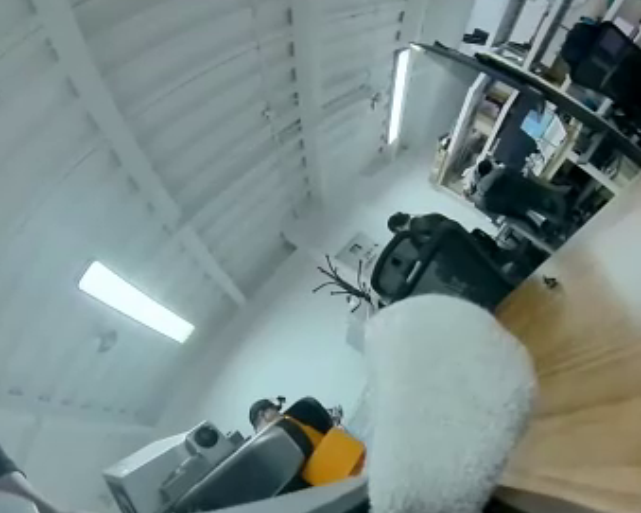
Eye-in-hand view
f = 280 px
The estimated depth of the point at x=311, y=150 from the camera is 3.13 metres.
The scene depth at the point at x=278, y=209 is 3.45 metres.
Relative to the point at x=488, y=337, the point at x=589, y=264 is further back by 0.21 metres.
The range from the camera to the point at x=528, y=180 is 1.82 metres.
In the real scene, the point at x=589, y=264 and the point at x=311, y=150 are separated by 3.10 metres, point to point.
The estimated depth of the point at x=303, y=264 from the camera is 3.53 metres.
